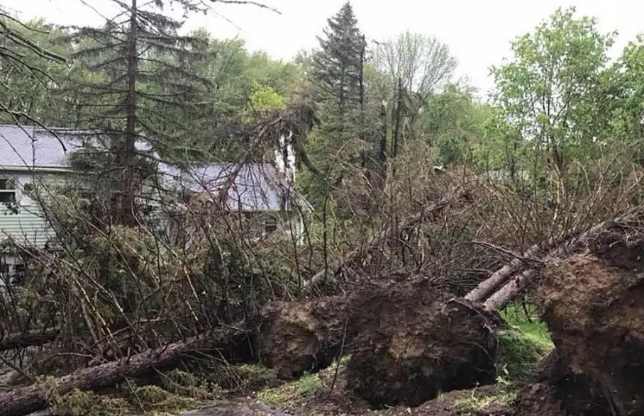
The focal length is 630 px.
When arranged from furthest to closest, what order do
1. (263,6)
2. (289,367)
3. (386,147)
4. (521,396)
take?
(386,147), (289,367), (521,396), (263,6)

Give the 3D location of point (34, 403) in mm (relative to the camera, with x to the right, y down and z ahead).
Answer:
(-2611, 1778, 5795)

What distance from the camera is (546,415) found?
13.9 feet

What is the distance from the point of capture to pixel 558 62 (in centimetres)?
2260

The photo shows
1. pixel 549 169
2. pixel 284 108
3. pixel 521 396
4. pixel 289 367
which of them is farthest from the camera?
pixel 284 108

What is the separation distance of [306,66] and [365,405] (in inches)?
1214

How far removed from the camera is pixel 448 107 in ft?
105

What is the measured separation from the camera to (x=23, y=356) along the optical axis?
7621mm

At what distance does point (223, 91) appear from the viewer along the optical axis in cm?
2561

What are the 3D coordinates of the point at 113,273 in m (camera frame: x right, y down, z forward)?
(-2.48, 0.78, 7.61)

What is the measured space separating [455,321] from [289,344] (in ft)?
7.45

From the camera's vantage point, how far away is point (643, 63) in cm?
1897

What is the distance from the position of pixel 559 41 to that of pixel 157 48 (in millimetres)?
14964

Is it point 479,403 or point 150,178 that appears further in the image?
point 150,178

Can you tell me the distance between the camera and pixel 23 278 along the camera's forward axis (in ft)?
26.1

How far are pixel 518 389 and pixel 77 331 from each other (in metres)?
4.71

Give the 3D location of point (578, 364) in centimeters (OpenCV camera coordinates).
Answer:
(160, 98, 395)

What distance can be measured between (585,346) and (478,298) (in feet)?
10.0

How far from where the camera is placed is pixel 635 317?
12.2 ft

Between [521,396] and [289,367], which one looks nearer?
[521,396]

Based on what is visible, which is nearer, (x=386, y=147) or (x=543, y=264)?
(x=543, y=264)

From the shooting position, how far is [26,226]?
706 inches

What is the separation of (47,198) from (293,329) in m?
4.42
